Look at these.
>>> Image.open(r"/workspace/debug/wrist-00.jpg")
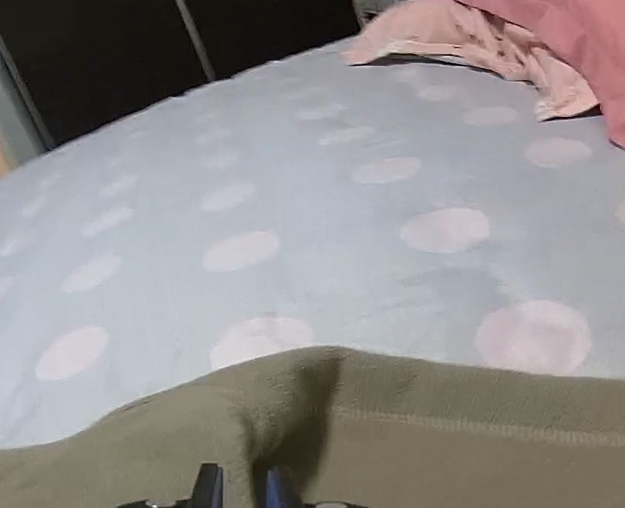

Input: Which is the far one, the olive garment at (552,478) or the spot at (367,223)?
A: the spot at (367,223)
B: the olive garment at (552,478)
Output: A: the spot at (367,223)
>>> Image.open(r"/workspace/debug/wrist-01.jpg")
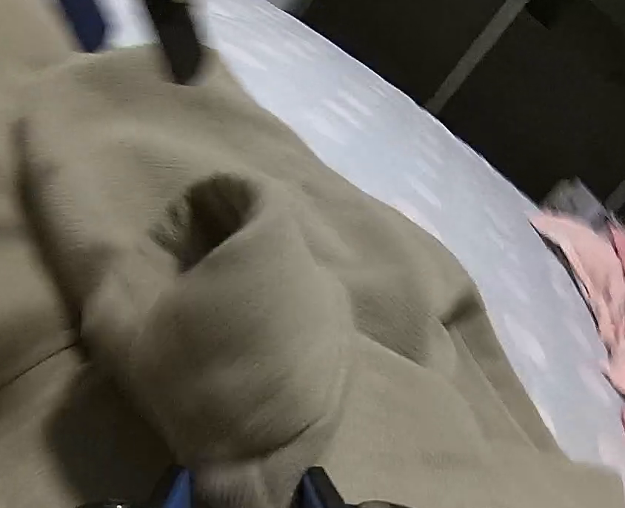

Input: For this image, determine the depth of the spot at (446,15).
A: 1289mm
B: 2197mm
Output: B: 2197mm
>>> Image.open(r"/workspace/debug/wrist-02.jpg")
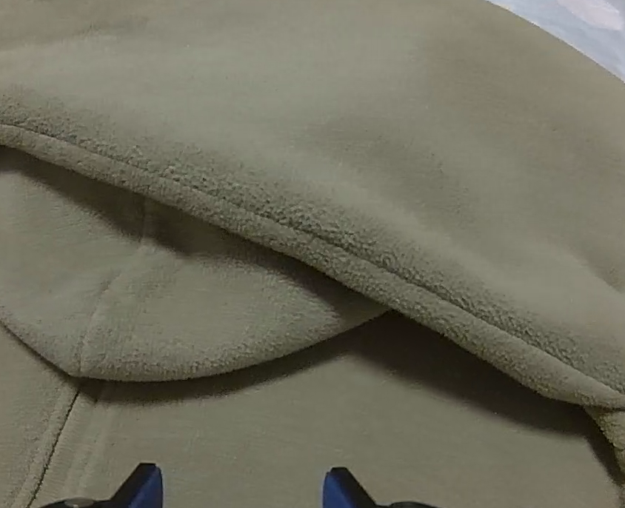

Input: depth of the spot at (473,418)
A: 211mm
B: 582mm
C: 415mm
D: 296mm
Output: A: 211mm
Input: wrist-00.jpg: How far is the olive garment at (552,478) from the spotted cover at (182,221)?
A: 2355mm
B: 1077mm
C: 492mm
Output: C: 492mm
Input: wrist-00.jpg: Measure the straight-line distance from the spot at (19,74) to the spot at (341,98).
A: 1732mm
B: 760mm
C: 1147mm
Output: A: 1732mm
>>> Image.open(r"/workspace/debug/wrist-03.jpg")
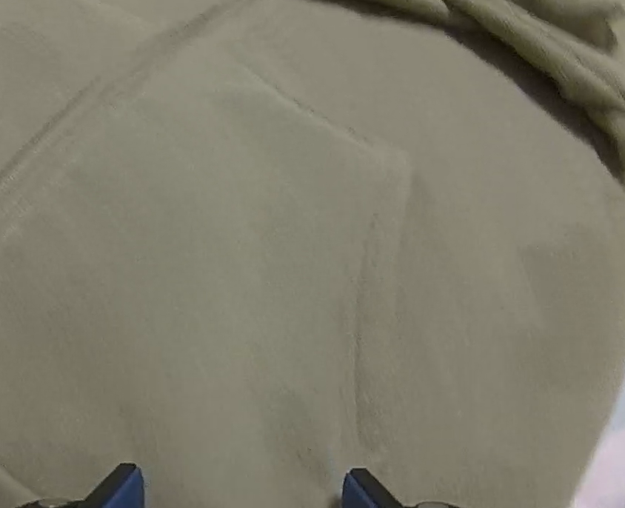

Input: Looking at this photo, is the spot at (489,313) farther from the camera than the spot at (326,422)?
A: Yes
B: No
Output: A: Yes
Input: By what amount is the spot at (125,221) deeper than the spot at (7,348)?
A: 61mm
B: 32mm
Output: B: 32mm
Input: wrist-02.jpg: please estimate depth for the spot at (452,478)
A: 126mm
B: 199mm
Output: B: 199mm
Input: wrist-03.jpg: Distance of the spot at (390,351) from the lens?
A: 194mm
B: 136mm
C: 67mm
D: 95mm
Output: A: 194mm
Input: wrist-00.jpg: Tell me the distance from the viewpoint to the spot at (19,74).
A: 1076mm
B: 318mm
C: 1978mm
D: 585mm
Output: C: 1978mm
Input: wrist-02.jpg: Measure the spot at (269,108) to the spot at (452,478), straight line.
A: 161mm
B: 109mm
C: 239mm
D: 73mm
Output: A: 161mm
